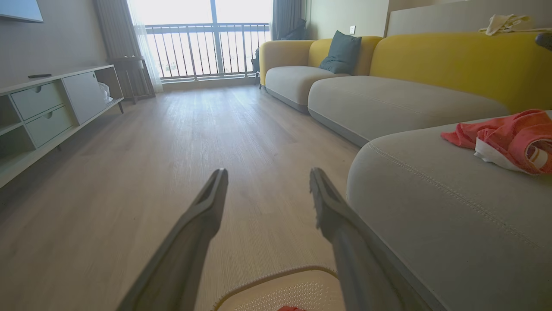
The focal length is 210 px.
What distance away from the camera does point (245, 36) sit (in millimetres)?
3456

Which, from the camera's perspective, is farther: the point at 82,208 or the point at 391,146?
the point at 82,208

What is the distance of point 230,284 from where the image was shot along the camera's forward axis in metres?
0.605

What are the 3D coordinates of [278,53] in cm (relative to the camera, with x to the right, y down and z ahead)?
(4.7, -122.0, 270.5)

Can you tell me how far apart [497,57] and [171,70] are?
3681mm

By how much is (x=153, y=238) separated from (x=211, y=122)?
125.9cm

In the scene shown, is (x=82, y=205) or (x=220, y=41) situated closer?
(x=82, y=205)

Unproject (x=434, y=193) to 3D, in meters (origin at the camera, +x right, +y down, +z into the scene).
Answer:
(0.334, 0.092, 0.433)

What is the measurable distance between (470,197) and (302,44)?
269.2 cm

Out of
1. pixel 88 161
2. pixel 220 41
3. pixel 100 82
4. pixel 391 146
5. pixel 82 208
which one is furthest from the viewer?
pixel 220 41

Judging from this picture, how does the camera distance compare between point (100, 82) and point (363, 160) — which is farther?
point (100, 82)

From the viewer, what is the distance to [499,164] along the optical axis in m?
0.416

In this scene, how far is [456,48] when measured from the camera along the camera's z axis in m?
1.136

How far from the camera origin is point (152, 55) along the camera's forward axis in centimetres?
301.5

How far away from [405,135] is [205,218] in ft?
2.190

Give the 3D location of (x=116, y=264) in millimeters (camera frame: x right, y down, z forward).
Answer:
(-518, 375, 672)

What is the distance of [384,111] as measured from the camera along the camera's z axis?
1047mm

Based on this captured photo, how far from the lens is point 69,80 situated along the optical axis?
1303 millimetres

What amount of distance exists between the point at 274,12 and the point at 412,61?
2.590 meters

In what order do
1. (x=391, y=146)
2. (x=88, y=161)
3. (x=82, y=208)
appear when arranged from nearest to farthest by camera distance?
(x=391, y=146), (x=82, y=208), (x=88, y=161)

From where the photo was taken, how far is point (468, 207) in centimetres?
37.7

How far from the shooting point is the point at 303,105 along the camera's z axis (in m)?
1.927

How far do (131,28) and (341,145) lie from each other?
10.074 feet
